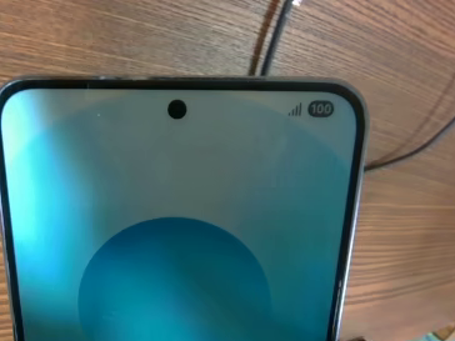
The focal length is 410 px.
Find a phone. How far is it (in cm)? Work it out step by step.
Position in the image: (176, 181)
Opposite edges: (5, 263), (348, 263)
Apparent size = 348 - 5 = 343 px
Real size ≈ 7.1 cm
Depth = focal length * real size / apparent size = 410 * 7.1 / 343 = 8.5 cm
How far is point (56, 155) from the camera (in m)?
0.08
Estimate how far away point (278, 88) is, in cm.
7.3
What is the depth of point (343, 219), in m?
0.08
